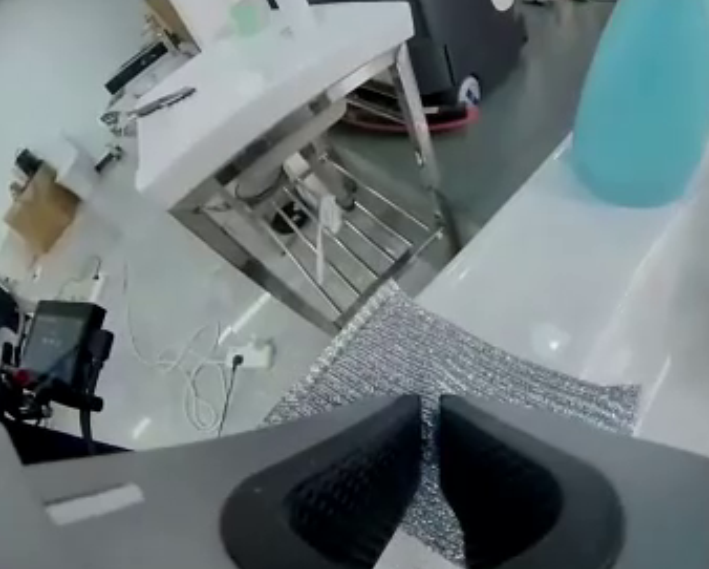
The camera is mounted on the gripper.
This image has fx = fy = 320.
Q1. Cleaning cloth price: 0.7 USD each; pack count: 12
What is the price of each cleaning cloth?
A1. 0.7 USD

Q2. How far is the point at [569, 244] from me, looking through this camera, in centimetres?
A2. 15.2

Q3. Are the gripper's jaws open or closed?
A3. Nearly closed, with a narrow gap

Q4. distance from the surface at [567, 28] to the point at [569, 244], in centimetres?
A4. 172.3

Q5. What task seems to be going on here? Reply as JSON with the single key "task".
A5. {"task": "handling a grey cloth on a white surface"}

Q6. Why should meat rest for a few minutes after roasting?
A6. Resting helps the meat hold on to its juices when it is cut.

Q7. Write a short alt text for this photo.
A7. Robot gripper over a grey woven cloth

